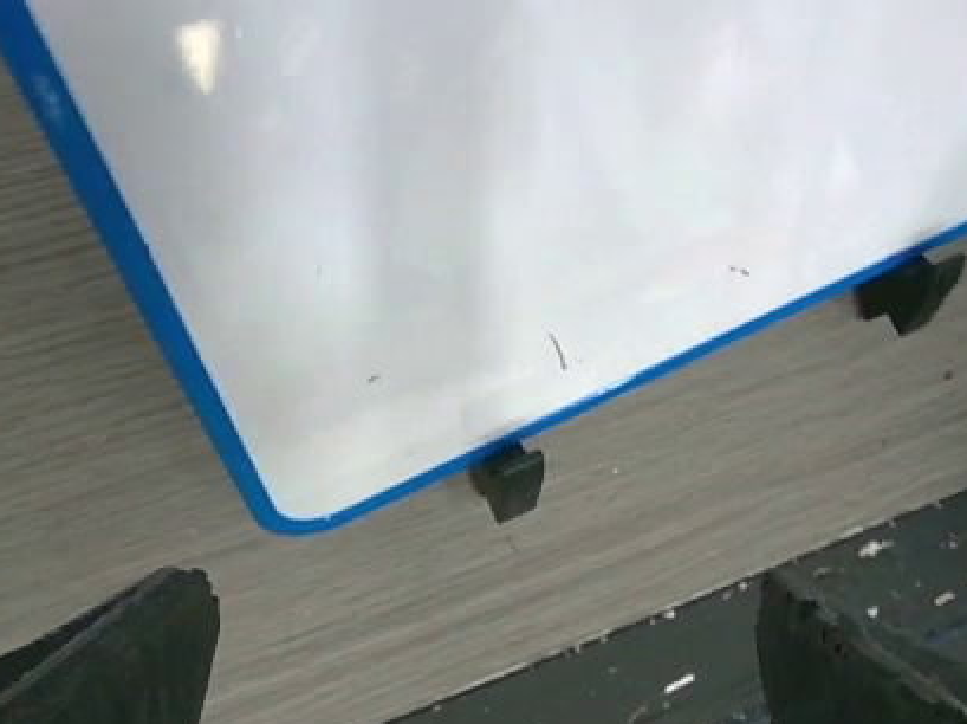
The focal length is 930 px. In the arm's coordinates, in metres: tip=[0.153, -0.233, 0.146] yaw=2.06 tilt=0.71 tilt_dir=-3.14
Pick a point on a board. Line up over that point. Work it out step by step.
Board: at (433, 176)
Spot straight below the gripper: (351, 463)
Offset right in the picture ≈ 0.008 m
Offset up in the picture ≈ 0.066 m
Picture right, in the arm's axes = (cos(yaw), sin(yaw)) = (cos(2.06), sin(2.06)) = (-0.470, 0.883)
Picture up, in the arm's axes = (-sin(yaw), cos(yaw)) = (-0.883, -0.470)
Move = offset right × picture right + offset up × picture up = 0.008 × (-0.470, 0.883) + 0.066 × (-0.883, -0.470) = (-0.062, -0.024) m
Target = tip + move = (0.153, -0.233) + (-0.062, -0.024) = (0.091, -0.257) m
Distance to move = √((-0.062)² + (-0.024)²) = 0.066 m
Lined up before the move (within 0.02 m)? 0.066 ≥ 0.02, so no
